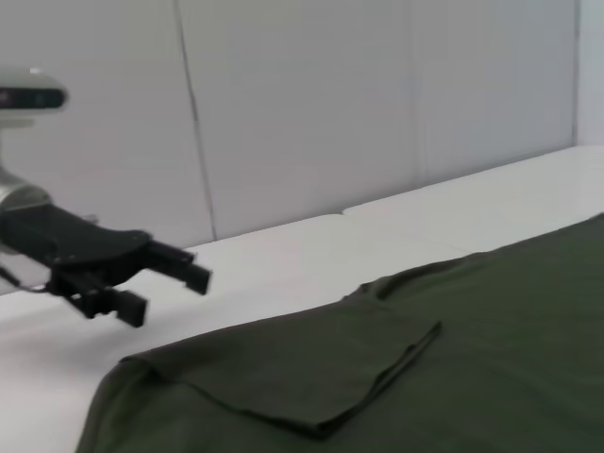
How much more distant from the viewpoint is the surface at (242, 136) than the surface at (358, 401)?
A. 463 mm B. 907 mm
A. 463 mm

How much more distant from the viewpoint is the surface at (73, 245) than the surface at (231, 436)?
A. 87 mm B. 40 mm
A. 87 mm

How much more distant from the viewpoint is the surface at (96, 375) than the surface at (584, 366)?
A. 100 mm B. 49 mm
A. 100 mm

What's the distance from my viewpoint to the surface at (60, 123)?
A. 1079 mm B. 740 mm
B. 740 mm

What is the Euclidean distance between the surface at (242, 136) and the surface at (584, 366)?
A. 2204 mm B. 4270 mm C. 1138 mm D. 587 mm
D. 587 mm

